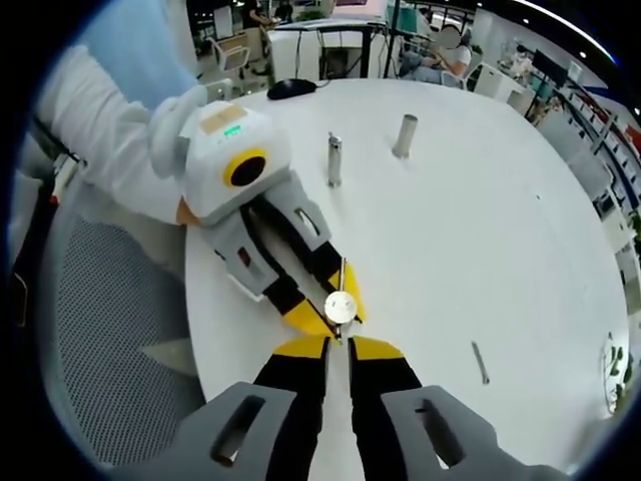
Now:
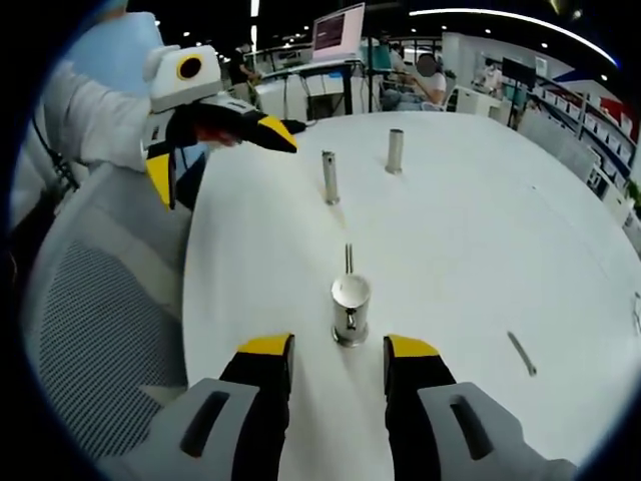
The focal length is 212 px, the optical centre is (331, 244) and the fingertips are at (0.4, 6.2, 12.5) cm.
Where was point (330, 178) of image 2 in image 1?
[334, 164]
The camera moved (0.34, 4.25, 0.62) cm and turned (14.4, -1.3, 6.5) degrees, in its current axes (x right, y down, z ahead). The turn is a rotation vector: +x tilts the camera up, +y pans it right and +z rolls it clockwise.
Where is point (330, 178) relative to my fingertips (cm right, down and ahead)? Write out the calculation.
In image 1: (334, 164)
Lens distortion: small
Without the rotation = (334, 164) rotated by (-14.4, 1.3, -6.5) degrees = (333, 220)
Shift in y = 220 − 178 = 42 px
Pixels from centre = 220 − 244 = -24 px
Depth = (focal length × move down − pixels from centre × move ahead) ÷ shift = (212 × 4.25 − (-24) × 0.62) ÷ 42 = (901 − (-14.88)) ÷ 42 = 915.88 ÷ 42 = 21.8 cm
Right of the camera = (x − centre x) × depth ÷ focal length = (330 − 331) × 21.8 ÷ 212 = -0.1 cm
Down from the camera = (y − centre y) × depth ÷ focal length = (178 − 244) × 21.8 ÷ 212 = -6.8 cm
From the fingertips = (right, down, depth) − fingertips = (-0.1, -6.8, 21.8) − (0.4, 6.2, 12.5) = (-0.5, -13.0, 9.3) cm
Would the fingertips close on that exact spot? no
